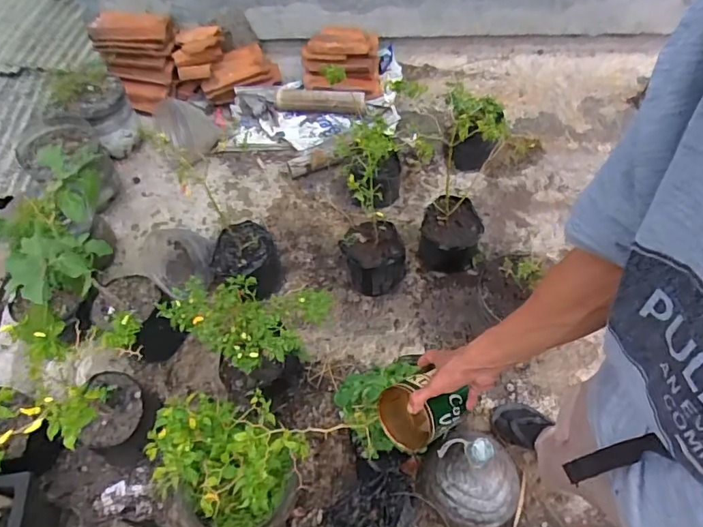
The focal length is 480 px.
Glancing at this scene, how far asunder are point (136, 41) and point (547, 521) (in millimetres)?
2085

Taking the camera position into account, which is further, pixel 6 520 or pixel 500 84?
pixel 500 84

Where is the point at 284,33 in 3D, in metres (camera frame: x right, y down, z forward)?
(-0.277, -0.962, 2.015)

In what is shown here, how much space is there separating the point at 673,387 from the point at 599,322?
0.181 m

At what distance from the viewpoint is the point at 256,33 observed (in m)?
2.025

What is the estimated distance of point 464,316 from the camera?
58.83 inches

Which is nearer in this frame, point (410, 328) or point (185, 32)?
point (410, 328)

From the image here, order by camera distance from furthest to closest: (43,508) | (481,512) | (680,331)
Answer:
(43,508), (481,512), (680,331)

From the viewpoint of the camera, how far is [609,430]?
51.6 cm

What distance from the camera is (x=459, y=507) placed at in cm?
110.1

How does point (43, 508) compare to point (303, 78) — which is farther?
point (303, 78)

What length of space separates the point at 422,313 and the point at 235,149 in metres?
0.981

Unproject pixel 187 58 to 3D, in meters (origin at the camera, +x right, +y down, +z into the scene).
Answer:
(-0.644, -0.805, 1.919)

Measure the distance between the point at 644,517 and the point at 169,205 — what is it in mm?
1694

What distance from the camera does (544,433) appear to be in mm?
1177

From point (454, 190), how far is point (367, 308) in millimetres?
593

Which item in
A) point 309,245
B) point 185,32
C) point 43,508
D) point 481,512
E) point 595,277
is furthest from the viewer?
point 185,32

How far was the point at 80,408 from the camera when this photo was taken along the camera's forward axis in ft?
2.750

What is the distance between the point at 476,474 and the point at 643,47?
1913 mm

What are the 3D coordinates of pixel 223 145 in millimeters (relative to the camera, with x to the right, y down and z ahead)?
(-488, -454, 1872)

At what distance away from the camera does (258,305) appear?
3.392 feet

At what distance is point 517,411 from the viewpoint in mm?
1265

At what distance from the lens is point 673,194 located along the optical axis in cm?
26.0
